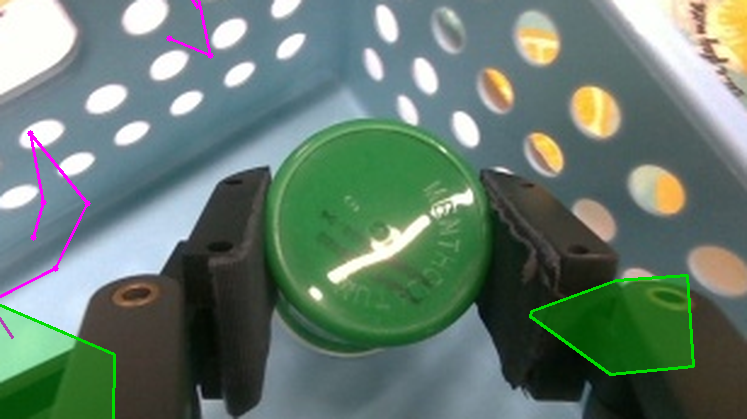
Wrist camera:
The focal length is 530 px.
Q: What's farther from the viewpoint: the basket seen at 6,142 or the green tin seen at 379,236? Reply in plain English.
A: That would be the basket.
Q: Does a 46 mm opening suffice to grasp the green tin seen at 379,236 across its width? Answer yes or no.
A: Yes.
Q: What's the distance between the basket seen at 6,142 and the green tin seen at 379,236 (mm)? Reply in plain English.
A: Estimated: 78 mm.
